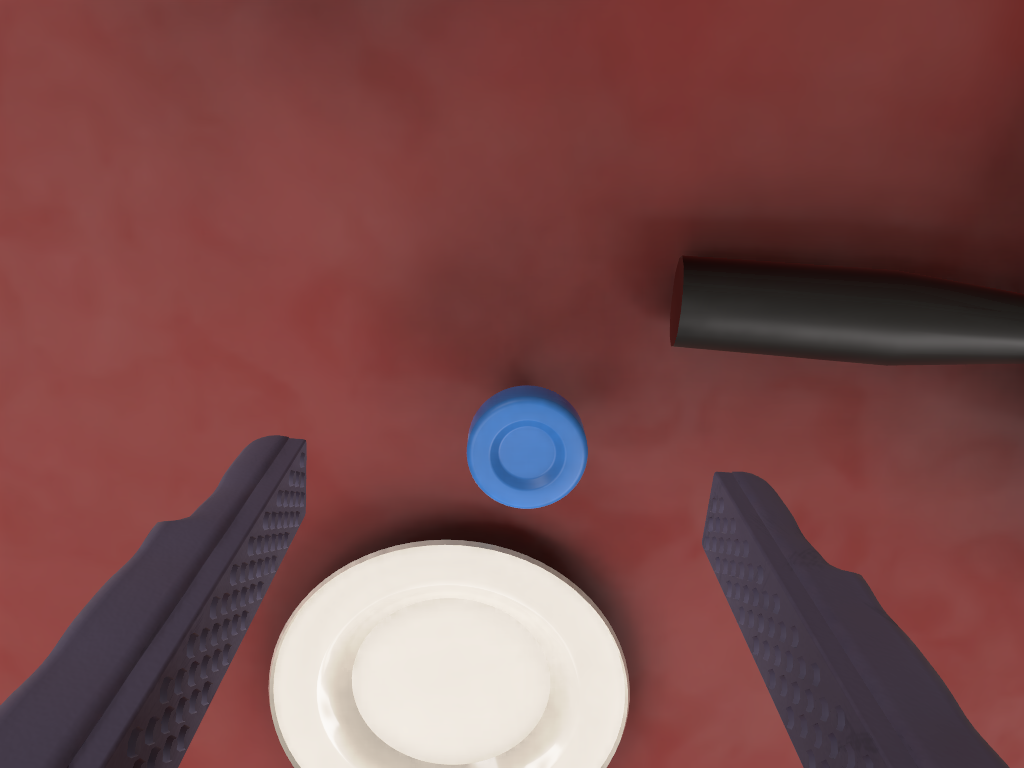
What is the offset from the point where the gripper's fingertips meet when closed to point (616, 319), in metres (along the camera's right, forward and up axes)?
(0.027, 0.042, 0.038)

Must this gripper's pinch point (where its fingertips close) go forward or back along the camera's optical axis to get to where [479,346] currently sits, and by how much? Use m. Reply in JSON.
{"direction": "forward", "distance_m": 0.044}

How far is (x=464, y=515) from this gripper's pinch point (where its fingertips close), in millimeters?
61

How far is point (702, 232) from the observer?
0.663ft

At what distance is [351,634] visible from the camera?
8.87 inches

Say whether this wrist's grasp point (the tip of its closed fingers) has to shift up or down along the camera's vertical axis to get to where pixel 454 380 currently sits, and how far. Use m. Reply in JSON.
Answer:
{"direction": "up", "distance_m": 0.023}

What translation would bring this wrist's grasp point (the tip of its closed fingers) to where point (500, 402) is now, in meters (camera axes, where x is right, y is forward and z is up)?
(-0.002, 0.009, 0.018)

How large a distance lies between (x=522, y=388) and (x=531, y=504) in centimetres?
2.6

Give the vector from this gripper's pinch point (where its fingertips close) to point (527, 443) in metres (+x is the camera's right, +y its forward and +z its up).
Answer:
(0.004, 0.013, 0.009)

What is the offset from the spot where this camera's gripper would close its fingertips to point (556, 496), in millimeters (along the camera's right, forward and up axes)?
(10, 15, -3)

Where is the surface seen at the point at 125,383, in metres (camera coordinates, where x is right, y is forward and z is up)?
(-0.100, 0.213, 0.000)

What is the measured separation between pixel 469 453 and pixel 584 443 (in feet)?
0.082

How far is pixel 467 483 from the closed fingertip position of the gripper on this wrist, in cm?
5.7

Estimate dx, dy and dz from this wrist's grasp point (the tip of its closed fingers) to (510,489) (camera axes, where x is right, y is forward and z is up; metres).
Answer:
(0.000, 0.014, -0.001)

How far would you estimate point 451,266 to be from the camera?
20.4cm

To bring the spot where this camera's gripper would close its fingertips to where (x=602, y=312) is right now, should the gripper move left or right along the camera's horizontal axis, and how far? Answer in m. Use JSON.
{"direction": "right", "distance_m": 0.023}

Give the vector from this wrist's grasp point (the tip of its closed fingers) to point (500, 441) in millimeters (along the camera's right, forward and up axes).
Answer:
(-2, 12, 9)

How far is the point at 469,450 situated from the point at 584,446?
0.98 inches

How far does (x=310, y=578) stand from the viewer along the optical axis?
0.757 ft

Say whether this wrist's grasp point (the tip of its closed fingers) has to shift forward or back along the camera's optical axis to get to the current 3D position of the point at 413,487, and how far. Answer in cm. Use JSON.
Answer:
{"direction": "forward", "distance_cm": 5.6}
